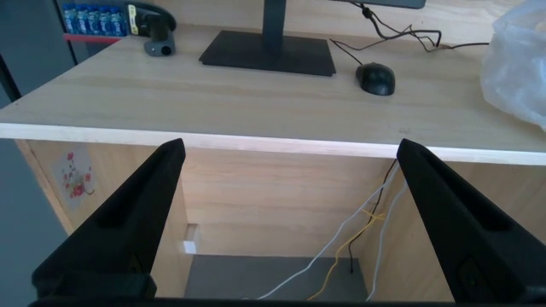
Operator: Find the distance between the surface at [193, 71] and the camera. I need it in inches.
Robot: 16.5in
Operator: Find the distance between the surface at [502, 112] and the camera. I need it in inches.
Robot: 15.4in
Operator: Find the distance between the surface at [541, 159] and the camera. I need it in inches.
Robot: 11.7in
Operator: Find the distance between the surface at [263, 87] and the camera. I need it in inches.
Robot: 15.3in
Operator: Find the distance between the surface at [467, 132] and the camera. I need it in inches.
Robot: 12.9in
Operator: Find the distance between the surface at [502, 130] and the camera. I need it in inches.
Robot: 13.4in
